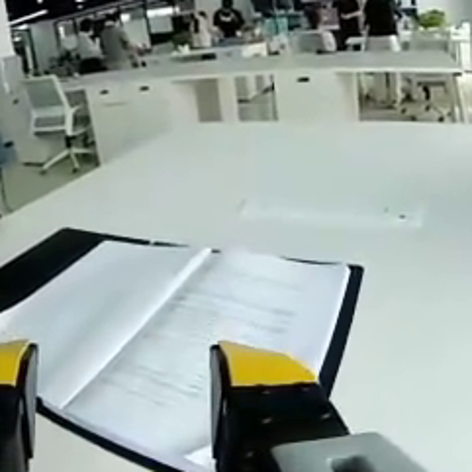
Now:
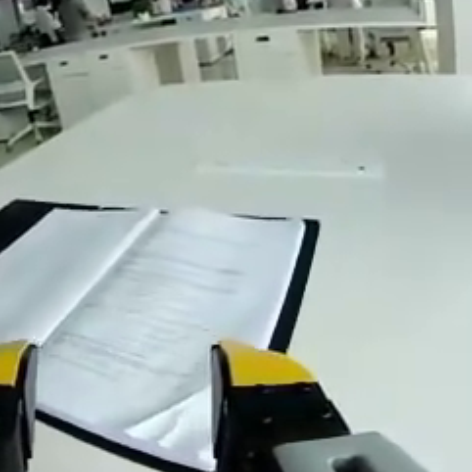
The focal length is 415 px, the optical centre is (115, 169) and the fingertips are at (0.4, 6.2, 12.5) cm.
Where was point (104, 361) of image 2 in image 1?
[161, 390]
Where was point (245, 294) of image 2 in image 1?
[295, 334]
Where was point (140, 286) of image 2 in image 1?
[194, 321]
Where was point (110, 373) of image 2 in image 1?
[167, 402]
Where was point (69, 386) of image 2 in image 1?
[127, 413]
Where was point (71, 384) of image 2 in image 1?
[129, 411]
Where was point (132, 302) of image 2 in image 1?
[187, 336]
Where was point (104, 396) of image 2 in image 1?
[162, 423]
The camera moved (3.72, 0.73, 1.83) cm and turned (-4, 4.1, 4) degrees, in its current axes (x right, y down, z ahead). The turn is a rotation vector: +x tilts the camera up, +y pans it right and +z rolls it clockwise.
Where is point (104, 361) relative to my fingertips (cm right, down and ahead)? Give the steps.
Same point in image 1: (161, 390)
Lens distortion: too large to triangulate
Depth by eye ~ 30.6 cm
Right of the camera ~ -0.9 cm
Down from the camera ~ 15.3 cm
From the fingertips = (right, down, depth) - fingertips = (-0.9, 15.3, 30.6) - (0.4, 6.2, 12.5) = (-1.3, 9.1, 18.1) cm
Between the fingers? no
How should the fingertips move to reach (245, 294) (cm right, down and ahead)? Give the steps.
Same point in image 1: (295, 334)
Lens distortion: too large to triangulate
Depth by eye ~ 34.6 cm
Right of the camera ~ 11.6 cm
Down from the camera ~ 11.2 cm
From the fingertips = (right, down, depth) - fingertips = (11.6, 11.2, 34.6) - (0.4, 6.2, 12.5) = (11.2, 5.0, 22.1) cm
Between the fingers? no
